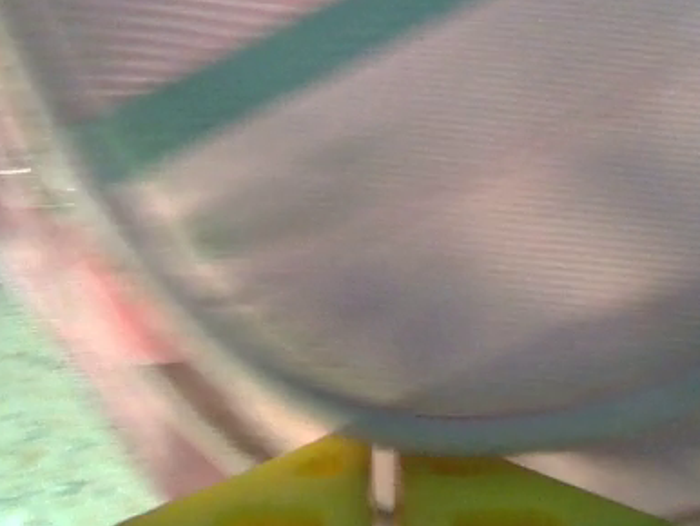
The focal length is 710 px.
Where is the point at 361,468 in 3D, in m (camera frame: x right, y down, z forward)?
(0.001, 0.023, 0.081)

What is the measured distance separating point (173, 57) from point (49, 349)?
0.474ft

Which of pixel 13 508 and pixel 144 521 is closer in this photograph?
pixel 144 521

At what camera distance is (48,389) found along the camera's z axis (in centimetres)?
21.2

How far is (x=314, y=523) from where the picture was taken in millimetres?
73

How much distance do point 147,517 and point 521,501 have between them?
37 mm

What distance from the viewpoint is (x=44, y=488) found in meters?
0.206

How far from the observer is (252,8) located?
94mm

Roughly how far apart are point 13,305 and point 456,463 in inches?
6.98

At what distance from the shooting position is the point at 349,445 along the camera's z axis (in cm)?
8.6

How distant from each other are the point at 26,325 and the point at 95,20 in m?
0.143

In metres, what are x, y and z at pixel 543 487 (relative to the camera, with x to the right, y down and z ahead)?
(0.020, 0.023, 0.075)

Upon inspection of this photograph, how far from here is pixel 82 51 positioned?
9.7 centimetres

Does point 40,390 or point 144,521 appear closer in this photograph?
point 144,521

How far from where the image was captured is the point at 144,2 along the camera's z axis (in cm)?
9.7

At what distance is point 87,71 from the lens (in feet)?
0.317

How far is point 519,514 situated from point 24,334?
0.182m

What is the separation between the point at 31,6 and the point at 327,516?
0.255ft

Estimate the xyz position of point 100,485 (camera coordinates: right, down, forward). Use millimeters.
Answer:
(-69, 61, 205)

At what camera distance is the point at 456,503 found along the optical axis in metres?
0.073
